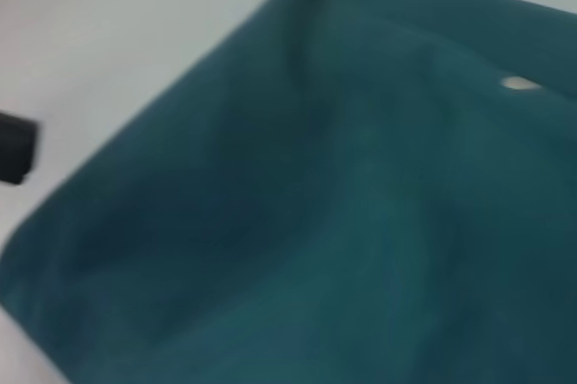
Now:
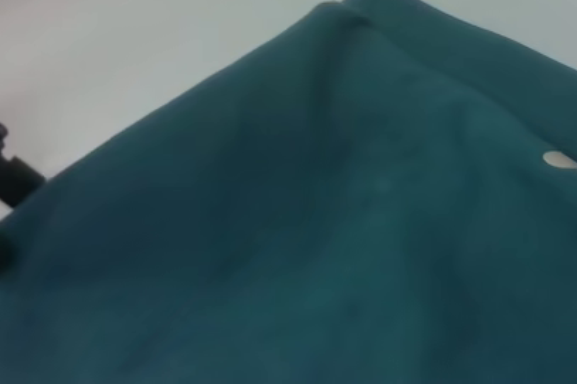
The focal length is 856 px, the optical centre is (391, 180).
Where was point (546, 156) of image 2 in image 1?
[504, 82]
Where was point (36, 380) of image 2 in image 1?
[86, 355]
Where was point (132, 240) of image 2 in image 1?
[149, 221]
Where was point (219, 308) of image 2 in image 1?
[236, 266]
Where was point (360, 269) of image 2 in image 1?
[356, 211]
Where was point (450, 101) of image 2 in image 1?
[414, 48]
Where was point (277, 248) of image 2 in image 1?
[279, 206]
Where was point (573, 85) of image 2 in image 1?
[524, 15]
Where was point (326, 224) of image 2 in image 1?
[320, 177]
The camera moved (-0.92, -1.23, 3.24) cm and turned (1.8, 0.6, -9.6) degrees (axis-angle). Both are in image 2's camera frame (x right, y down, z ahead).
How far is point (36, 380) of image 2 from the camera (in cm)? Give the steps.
In image 1: (86, 355)
Lens distortion: small
With the camera's turn undone = (86, 355) rotated by (-1.8, -0.6, 9.6) degrees = (47, 329)
Shift in y = 329 - 380 = -51 px
Pixels from centre = 329 - 180 = 149 px
Depth = (focal length × move down - pixels from centre × move ahead) / shift = (856 × (-1.23) - 149 × 3.24) / (-51) = (-1052.88 - 482.76) / (-51) = -1535.64 / (-51) = 30.1 cm
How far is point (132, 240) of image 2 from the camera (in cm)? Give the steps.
In image 1: (149, 221)
Lens distortion: small
With the camera's turn undone = (149, 221) rotated by (-1.8, -0.6, 9.6) degrees = (133, 206)
Shift in y = 206 - 240 = -34 px
Pixels from centre = 206 - 180 = 26 px
Depth = (focal length × move down - pixels from centre × move ahead) / shift = (856 × (-1.23) - 26 × 3.24) / (-34) = (-1052.88 - 84.24) / (-34) = -1137.12 / (-34) = 33.4 cm
